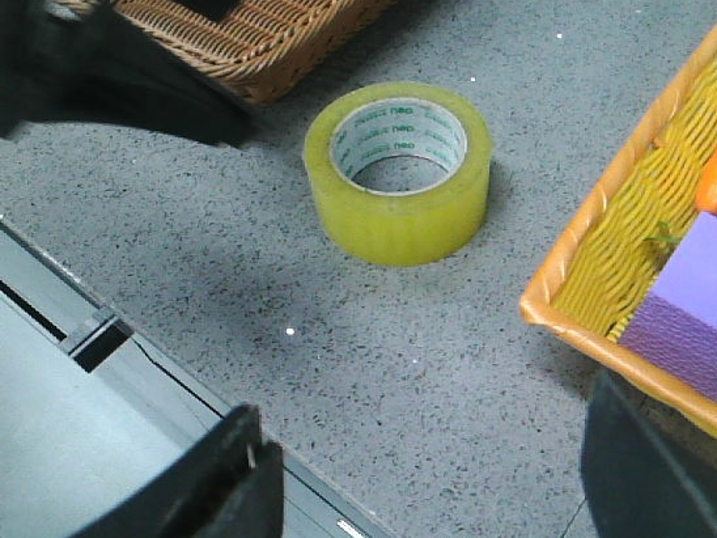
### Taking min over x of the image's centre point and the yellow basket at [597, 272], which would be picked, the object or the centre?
The centre.

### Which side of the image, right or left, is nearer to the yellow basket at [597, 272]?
Right.

